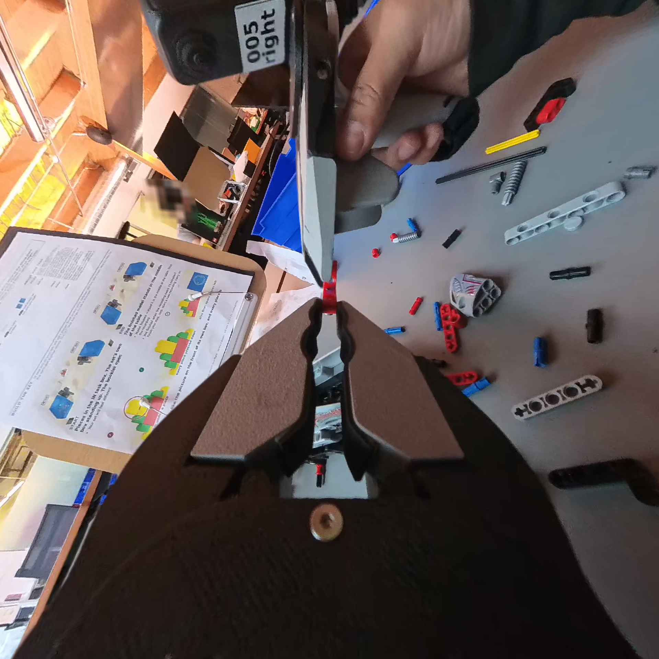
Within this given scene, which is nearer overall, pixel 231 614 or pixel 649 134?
pixel 231 614

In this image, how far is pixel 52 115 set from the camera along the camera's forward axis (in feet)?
13.615

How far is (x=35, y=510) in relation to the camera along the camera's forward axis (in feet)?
12.271

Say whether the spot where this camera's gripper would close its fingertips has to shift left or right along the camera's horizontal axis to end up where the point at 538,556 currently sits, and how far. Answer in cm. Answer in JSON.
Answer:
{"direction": "right", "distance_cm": 3.7}

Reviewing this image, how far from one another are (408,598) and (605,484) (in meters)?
0.121

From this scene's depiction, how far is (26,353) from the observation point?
385 millimetres

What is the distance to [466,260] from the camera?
0.690 ft

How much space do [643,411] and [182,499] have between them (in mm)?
166

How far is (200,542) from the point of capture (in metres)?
0.047

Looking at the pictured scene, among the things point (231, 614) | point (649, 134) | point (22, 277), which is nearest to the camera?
point (231, 614)

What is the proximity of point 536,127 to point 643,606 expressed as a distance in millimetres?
268

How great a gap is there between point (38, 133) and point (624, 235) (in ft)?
19.416

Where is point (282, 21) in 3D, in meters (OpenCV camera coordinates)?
(-0.028, -0.184, 0.165)

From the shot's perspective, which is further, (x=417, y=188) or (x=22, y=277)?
(x=22, y=277)

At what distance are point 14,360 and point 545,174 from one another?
62.8 centimetres

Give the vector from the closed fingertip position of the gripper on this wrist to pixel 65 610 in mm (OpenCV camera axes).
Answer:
(-41, 59, -109)

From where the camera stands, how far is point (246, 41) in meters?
0.168

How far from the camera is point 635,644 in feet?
0.306

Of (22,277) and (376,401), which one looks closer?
(376,401)

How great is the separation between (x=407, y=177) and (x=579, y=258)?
8.89 inches

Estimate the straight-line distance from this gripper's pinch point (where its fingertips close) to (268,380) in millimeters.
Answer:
76

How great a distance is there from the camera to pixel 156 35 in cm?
15.0

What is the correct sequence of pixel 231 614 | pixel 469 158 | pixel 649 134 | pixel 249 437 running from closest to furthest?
pixel 231 614 → pixel 249 437 → pixel 649 134 → pixel 469 158

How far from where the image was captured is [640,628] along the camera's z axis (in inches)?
3.70

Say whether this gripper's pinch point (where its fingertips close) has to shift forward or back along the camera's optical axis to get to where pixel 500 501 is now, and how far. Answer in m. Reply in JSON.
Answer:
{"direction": "back", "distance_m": 0.096}

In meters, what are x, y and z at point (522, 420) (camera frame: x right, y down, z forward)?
(0.100, 0.047, 0.143)

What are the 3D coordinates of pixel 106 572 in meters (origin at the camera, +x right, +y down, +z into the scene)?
(-0.038, 0.041, 0.047)
